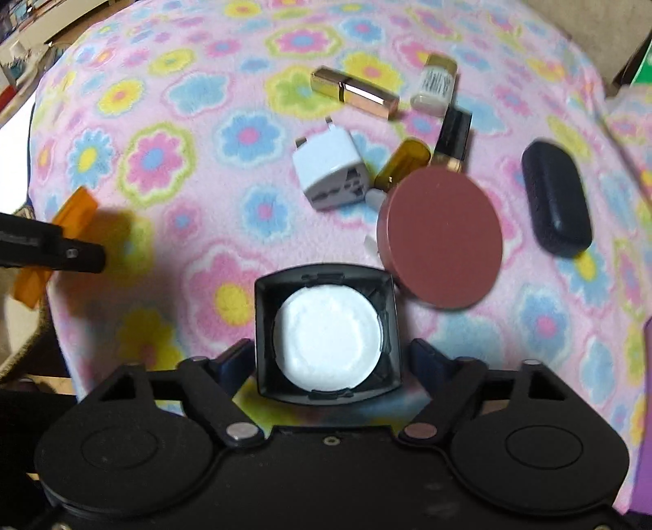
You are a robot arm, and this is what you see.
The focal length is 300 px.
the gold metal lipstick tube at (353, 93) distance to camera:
7.6 in
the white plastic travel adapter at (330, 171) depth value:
5.7 in
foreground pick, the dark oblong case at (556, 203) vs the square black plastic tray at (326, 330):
the square black plastic tray
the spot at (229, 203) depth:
6.9 in
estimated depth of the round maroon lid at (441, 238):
5.6 in
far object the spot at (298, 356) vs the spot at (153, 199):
the spot at (153, 199)
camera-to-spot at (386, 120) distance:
7.9 in
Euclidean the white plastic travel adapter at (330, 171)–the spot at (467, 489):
5.5 in
